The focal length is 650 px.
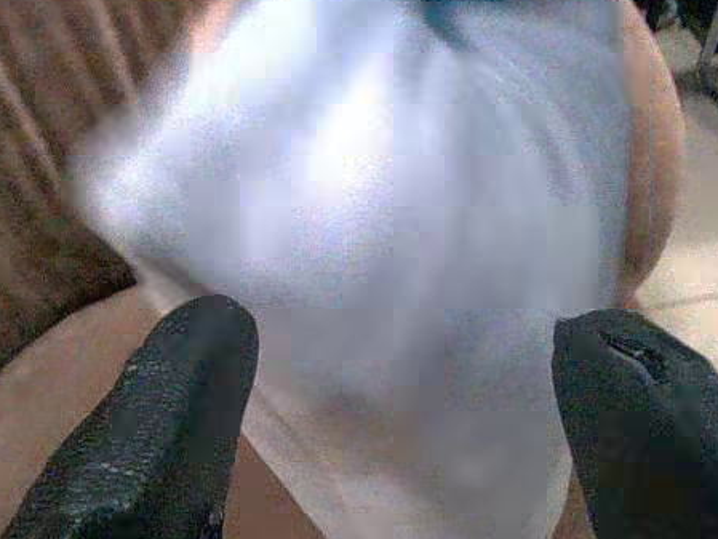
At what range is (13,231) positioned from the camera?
0.606 metres

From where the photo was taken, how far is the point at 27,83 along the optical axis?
1.868ft

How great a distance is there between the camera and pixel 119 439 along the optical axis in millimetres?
65

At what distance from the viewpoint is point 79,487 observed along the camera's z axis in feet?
0.195

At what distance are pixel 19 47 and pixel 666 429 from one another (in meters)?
0.624

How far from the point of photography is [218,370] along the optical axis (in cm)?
8.2

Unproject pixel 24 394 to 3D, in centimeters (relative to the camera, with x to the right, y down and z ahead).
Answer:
(-30.7, 11.5, 59.0)

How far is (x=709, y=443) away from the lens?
0.221ft

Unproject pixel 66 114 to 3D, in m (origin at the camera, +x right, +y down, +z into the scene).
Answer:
(-0.265, -0.140, 0.587)

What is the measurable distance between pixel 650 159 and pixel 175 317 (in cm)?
50.3

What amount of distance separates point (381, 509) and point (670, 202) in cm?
41.2

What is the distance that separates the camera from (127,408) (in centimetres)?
6.9

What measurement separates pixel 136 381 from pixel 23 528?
2.1 cm

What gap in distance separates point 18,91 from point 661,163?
0.546m

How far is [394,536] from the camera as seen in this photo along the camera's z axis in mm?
275

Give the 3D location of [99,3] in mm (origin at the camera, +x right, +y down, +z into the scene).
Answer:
(-227, -233, 571)

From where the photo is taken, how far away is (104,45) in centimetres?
58.0
